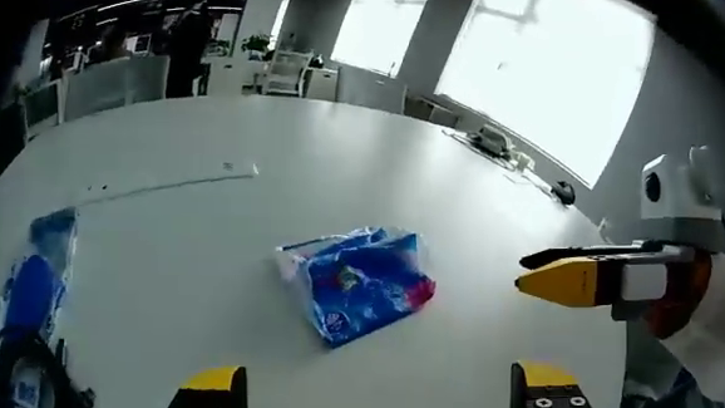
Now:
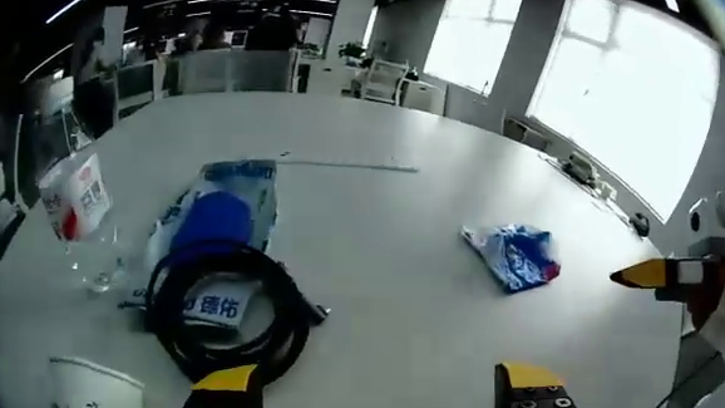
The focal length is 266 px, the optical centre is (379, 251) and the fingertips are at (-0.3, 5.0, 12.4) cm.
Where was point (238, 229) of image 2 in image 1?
[41, 299]
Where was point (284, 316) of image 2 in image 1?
out of view
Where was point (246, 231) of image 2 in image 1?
[46, 301]
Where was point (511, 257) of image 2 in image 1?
[345, 286]
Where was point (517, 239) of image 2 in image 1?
[362, 254]
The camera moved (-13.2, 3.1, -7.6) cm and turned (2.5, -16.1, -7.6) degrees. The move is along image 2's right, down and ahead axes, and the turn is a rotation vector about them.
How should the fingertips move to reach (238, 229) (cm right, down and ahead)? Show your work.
Same point in image 1: (41, 299)
Lens distortion: too large to triangulate
Estimated depth: about 21.7 cm
Right of the camera: about -12.8 cm
Down from the camera: about -2.1 cm
From the fingertips = (right, down, depth) - fingertips = (-12.8, -2.1, 21.7) - (-0.3, 5.0, 12.4) = (-12.5, -7.1, 9.3) cm
Between the fingers? no
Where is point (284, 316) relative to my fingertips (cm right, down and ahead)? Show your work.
Same point in image 1: out of view, so can't triangulate
Estimated depth: about 16.5 cm
Right of the camera: about -6.3 cm
Down from the camera: about 4.3 cm
From the fingertips = (right, down, depth) - fingertips = (-6.3, 4.3, 16.5) - (-0.3, 5.0, 12.4) = (-6.0, -0.7, 4.1) cm
Between the fingers? no
